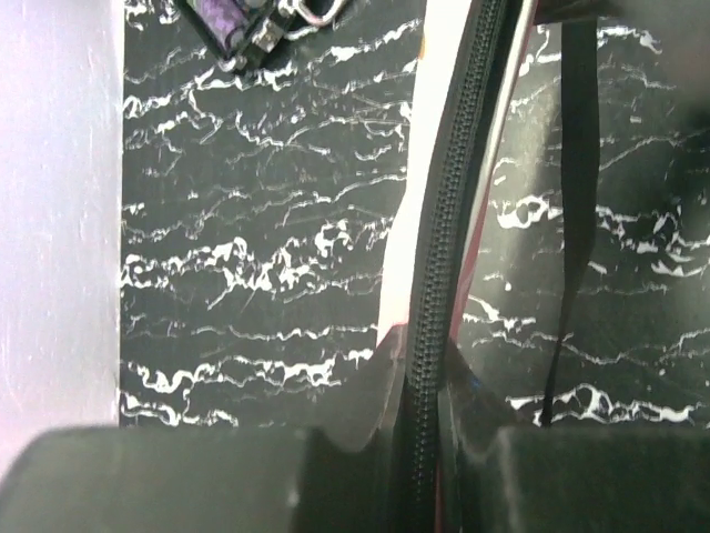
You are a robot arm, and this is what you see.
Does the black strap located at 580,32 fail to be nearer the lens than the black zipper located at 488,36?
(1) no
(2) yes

2

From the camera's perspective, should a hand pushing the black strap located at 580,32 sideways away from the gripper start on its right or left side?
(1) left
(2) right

1

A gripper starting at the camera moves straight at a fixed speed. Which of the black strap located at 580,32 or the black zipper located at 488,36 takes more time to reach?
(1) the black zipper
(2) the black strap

2

